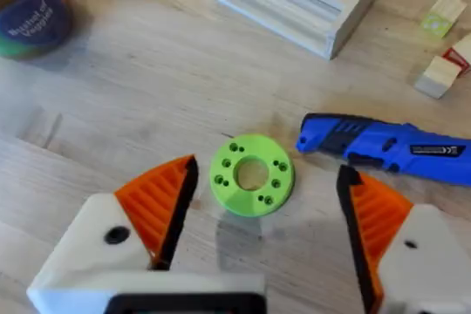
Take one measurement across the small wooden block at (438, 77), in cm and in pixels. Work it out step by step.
True size ≈ 2.9 cm
Edges: (426, 69), (450, 85)
Size in pixels = sqrt((450 - 426)^2 + (85 - 69)^2) = 29 px
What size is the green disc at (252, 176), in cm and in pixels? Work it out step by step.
True size ≈ 8.8 cm
Edges: (222, 146), (280, 205)
Size in pixels = sqrt((280 - 222)^2 + (205 - 146)^2) = 83 px
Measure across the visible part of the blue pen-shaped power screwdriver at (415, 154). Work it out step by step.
True size ≈ 4.4 cm
Edges: (412, 174), (420, 129)
Size in pixels = sqrt((420 - 412)^2 + (174 - 129)^2) = 46 px
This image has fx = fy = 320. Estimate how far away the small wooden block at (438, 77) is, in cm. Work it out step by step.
Depth = focal length * true size / size in pixels = 320 * 2.9 / 29 = 32.0 cm
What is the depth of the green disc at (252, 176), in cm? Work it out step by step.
Depth = focal length * true size / size in pixels = 320 * 8.8 / 83 = 33.9 cm
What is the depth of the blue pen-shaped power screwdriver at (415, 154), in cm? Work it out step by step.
Depth = focal length * true size / size in pixels = 320 * 4.4 / 46 = 30.6 cm
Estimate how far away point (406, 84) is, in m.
0.368
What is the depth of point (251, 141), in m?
0.343
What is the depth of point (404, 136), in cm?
30.6
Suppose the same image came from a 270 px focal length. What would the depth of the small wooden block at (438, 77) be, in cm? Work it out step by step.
Depth = focal length * true size / size in pixels = 270 * 2.9 / 29 = 27.0 cm
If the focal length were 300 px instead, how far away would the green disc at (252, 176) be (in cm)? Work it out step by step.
Depth = focal length * true size / size in pixels = 300 * 8.8 / 83 = 31.8 cm
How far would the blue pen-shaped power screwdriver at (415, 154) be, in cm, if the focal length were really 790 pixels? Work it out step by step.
Depth = focal length * true size / size in pixels = 790 * 4.4 / 46 = 75.6 cm
